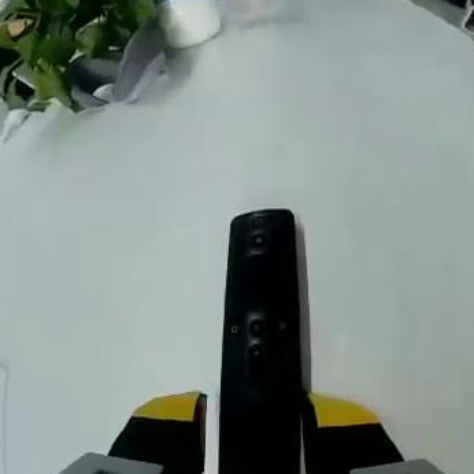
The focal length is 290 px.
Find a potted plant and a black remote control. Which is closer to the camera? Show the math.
Potted plant: at (58, 36), depth ~ 24.7 cm
Black remote control: at (262, 385), depth ~ 10.8 cm
Comparison: 10.8 < 24.7
Closer: black remote control
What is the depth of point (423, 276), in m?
0.142
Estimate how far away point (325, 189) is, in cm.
18.6
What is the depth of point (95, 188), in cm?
26.0
